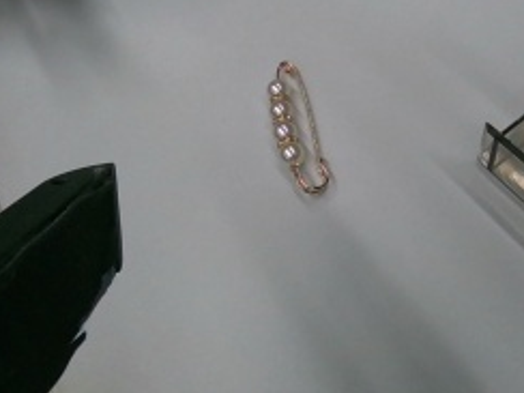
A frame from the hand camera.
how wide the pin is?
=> 0.8 inches
